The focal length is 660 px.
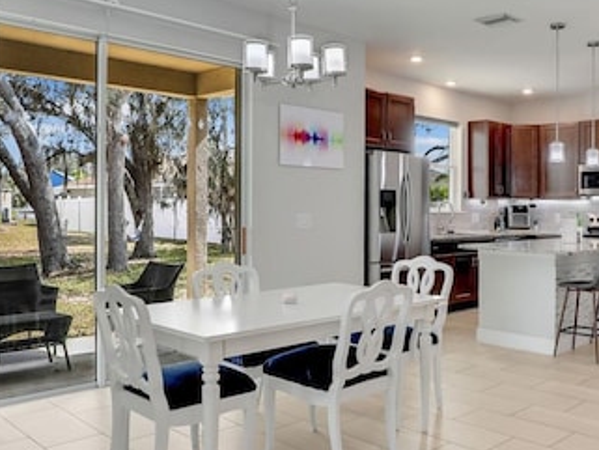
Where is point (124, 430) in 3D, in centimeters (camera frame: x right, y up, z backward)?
(-75, -88, -281)

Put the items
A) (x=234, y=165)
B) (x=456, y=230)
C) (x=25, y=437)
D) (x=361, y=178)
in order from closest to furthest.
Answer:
(x=25, y=437) → (x=234, y=165) → (x=361, y=178) → (x=456, y=230)

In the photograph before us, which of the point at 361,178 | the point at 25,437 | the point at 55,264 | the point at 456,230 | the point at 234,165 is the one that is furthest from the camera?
the point at 456,230

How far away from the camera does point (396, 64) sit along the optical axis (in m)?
7.03

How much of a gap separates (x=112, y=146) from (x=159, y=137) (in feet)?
1.33

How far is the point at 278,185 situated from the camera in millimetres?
5343

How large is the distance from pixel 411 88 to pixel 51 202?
496 centimetres

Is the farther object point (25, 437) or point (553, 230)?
point (553, 230)

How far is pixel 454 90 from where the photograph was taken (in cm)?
851

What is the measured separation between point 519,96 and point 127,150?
20.6ft

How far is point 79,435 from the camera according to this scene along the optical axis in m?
3.49

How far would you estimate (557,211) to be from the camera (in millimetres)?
9267

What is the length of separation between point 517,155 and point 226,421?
666 centimetres

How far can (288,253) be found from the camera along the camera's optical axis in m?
5.44

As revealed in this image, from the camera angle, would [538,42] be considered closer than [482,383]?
No

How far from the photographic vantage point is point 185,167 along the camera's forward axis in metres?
4.93

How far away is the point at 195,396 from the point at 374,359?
849 mm

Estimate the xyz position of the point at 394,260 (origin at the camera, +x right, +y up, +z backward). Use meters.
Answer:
(0.97, -0.36, -6.64)

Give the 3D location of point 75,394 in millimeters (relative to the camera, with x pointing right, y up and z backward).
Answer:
(-1458, -1108, -4267)

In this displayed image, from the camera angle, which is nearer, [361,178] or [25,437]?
[25,437]

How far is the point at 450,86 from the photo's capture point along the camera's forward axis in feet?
27.2

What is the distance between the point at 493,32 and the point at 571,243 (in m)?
2.17

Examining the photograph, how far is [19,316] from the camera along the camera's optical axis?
4.14 metres
